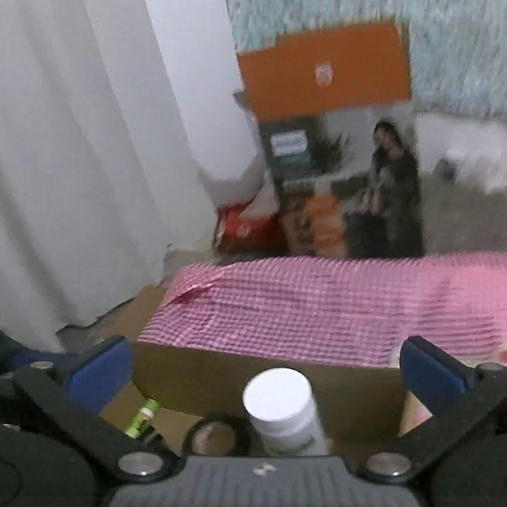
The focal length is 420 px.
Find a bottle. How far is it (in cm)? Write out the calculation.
Location: (286, 418)
Opposite edges: (251, 425), (317, 406)
Size in the image = √((317 − 251)² + (425 − 406)²) = 69 px
Actual size ≈ 5.4 cm
Depth = focal length × actual size / size in the image = 420 × 5.4 / 69 = 32.9 cm
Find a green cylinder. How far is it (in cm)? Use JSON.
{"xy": [141, 418], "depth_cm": 44.9}
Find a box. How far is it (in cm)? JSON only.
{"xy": [349, 393], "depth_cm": 34.0}
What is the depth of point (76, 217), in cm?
136.5
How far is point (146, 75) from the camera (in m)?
1.411
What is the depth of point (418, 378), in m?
0.110
